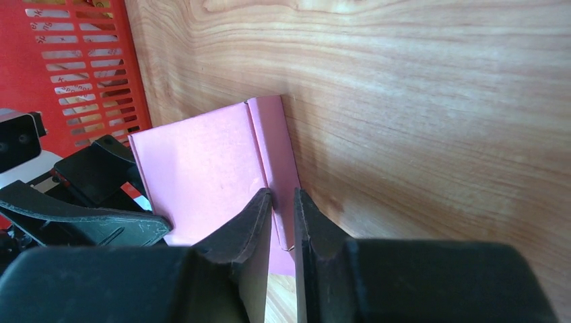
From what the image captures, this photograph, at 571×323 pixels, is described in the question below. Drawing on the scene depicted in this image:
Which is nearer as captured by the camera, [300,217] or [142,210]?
[300,217]

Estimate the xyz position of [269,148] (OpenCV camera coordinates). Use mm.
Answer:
(-7, -6, 143)

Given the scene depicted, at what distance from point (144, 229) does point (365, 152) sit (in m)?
0.173

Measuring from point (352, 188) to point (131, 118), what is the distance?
434mm

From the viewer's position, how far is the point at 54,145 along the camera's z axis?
1.306 ft

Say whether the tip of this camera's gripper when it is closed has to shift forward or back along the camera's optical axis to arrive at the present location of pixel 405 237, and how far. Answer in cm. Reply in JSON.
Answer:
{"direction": "back", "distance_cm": 3.4}

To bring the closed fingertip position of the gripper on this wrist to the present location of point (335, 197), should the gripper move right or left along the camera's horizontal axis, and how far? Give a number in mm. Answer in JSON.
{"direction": "right", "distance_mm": 32}

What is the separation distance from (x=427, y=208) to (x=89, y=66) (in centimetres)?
45.9

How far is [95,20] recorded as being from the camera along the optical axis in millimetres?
385

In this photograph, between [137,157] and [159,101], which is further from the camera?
[159,101]

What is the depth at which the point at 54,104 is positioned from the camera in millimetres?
384

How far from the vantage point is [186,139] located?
178 mm

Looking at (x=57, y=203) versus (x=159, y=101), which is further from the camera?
(x=159, y=101)

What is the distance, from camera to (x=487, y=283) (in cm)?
3.1

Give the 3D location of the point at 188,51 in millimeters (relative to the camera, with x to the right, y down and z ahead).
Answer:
(-82, -95, 253)

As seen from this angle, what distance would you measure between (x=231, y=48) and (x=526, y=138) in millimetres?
165

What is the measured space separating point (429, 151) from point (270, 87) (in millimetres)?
96

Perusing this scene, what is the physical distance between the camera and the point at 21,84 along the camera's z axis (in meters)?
0.355

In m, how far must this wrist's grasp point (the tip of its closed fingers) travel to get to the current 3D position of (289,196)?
0.011

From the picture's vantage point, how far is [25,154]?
0.803 ft

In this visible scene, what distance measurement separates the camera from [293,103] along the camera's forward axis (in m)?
0.151

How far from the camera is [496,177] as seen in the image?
8.2 centimetres

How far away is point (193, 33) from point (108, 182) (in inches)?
6.37

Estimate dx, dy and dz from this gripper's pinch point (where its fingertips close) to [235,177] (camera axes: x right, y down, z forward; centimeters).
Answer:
(-2.0, -0.8, 1.2)

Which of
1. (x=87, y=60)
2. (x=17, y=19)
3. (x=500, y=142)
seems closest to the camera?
(x=500, y=142)

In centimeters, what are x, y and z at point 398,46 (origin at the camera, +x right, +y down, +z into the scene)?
(3.9, -3.8, 9.5)

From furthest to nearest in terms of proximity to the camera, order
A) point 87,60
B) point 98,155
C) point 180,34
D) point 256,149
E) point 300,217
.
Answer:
1. point 87,60
2. point 98,155
3. point 180,34
4. point 256,149
5. point 300,217
